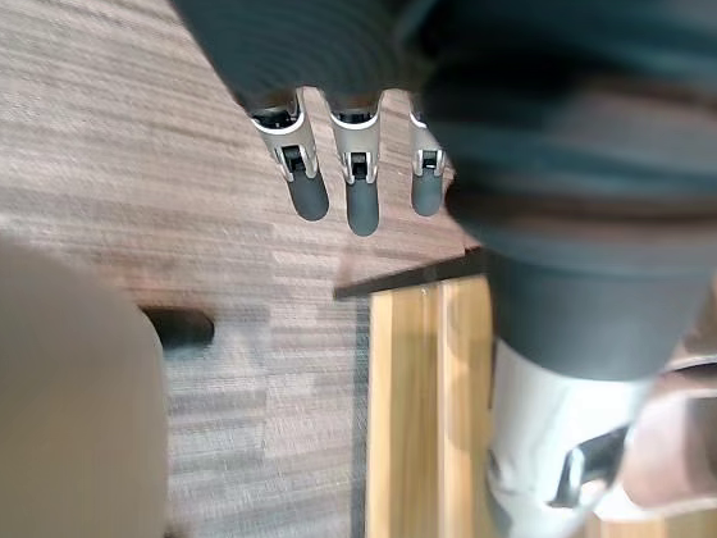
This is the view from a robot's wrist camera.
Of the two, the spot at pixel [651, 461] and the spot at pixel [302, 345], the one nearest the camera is the spot at pixel [651, 461].
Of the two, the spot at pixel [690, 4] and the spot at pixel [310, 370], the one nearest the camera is the spot at pixel [690, 4].
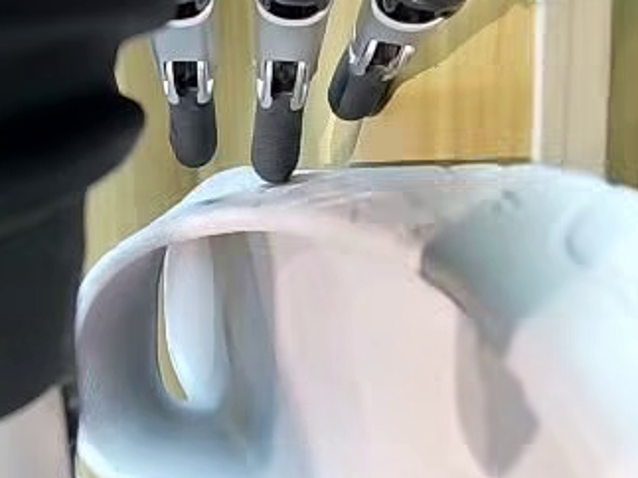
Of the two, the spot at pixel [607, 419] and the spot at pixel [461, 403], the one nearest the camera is the spot at pixel [607, 419].
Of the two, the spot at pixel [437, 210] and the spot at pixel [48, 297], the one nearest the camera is the spot at pixel [48, 297].
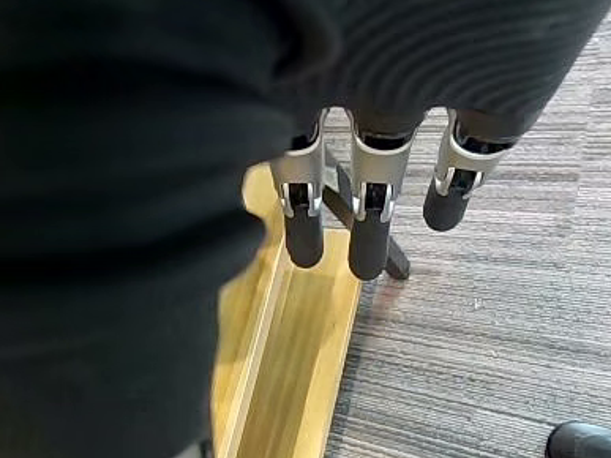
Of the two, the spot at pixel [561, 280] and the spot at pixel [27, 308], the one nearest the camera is the spot at pixel [27, 308].
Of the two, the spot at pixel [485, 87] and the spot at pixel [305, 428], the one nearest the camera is the spot at pixel [485, 87].
